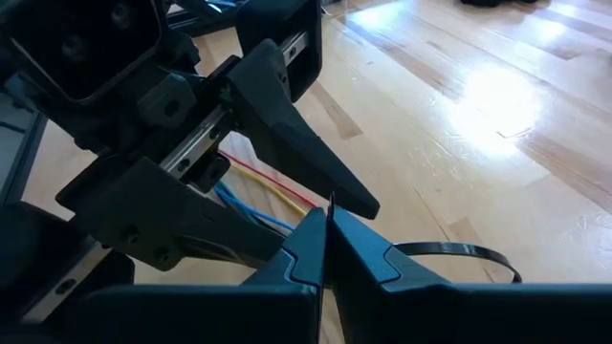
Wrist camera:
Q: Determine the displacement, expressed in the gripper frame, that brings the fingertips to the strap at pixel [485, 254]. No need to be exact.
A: Shift 9 centimetres right, 5 centimetres down and 5 centimetres forward.
